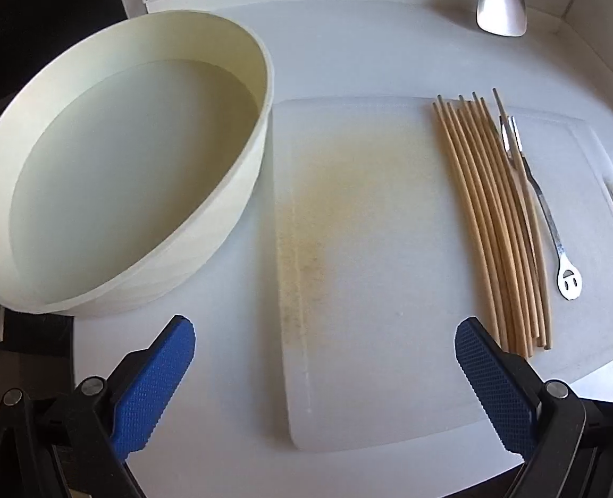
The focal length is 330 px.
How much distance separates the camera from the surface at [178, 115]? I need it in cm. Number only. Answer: 25.0
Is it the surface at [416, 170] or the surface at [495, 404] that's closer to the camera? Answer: surface at [495, 404]
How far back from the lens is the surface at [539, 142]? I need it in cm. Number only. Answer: 25.9
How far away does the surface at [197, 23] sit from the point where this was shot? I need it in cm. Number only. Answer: 23.7
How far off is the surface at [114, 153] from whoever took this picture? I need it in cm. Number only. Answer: 23.6
